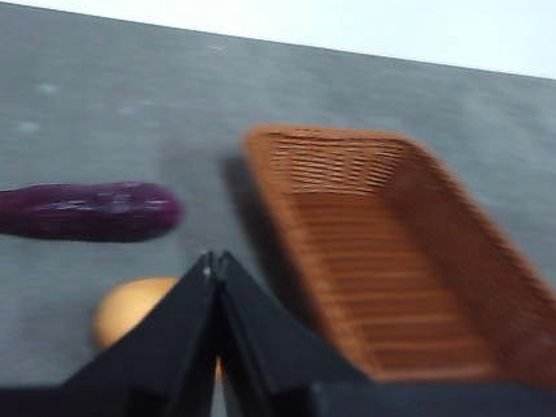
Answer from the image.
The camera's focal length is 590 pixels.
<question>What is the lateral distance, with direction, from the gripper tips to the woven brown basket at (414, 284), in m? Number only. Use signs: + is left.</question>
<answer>-0.163</answer>
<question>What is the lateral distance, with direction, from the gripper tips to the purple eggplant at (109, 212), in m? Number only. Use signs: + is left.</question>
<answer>+0.077</answer>
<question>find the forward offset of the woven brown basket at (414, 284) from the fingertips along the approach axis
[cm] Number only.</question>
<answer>30.7</answer>
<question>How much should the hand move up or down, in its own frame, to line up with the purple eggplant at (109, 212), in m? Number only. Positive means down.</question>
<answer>+0.119</answer>
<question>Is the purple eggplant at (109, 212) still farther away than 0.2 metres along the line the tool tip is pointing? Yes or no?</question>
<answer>yes</answer>
